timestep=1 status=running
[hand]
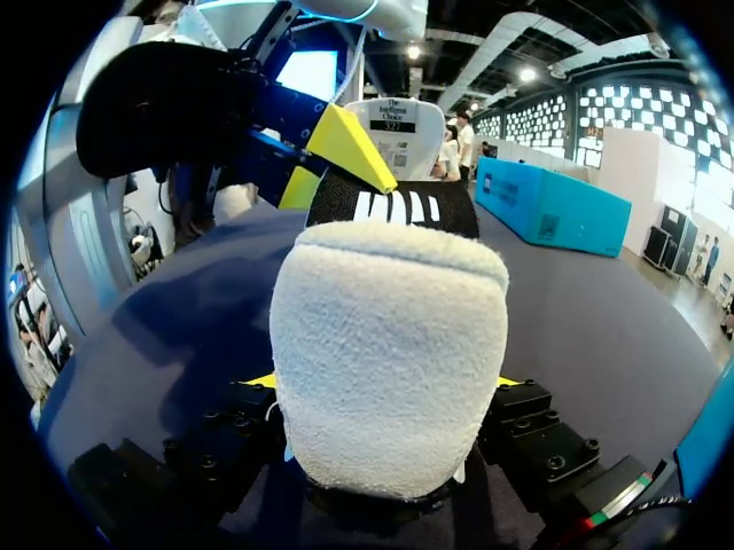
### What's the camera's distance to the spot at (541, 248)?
0.368 m

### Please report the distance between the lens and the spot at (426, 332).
0.048 m

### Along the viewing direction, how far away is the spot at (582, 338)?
0.172 m

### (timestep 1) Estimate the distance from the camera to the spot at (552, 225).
0.354 m

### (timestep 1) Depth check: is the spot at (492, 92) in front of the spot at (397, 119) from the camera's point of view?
No

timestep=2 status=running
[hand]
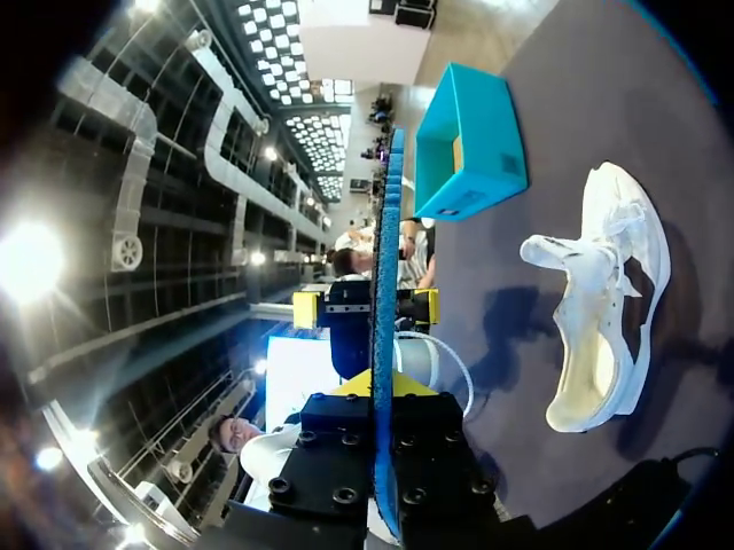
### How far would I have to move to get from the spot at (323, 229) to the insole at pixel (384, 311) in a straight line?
7.930 m

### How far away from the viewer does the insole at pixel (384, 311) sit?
0.088 m

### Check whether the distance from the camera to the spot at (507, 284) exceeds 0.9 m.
No

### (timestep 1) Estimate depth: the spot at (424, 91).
5.679 m

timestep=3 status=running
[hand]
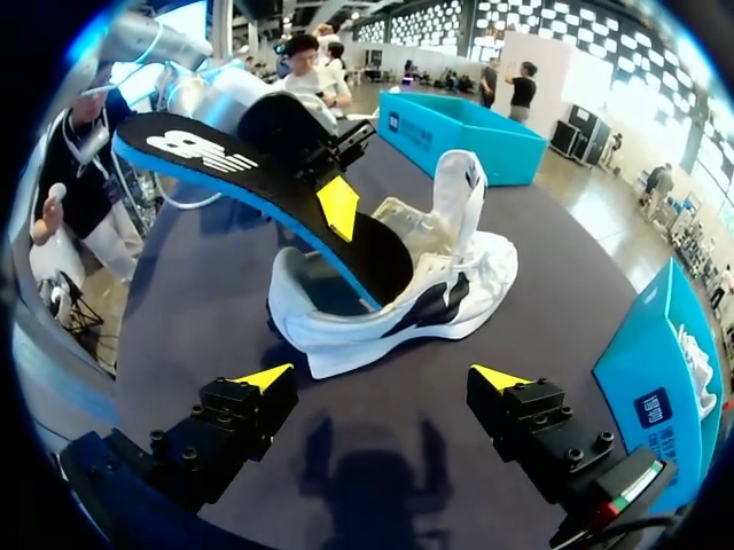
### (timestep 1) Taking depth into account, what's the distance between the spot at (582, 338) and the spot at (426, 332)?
0.228 m

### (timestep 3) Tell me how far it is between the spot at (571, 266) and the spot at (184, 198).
0.853 m

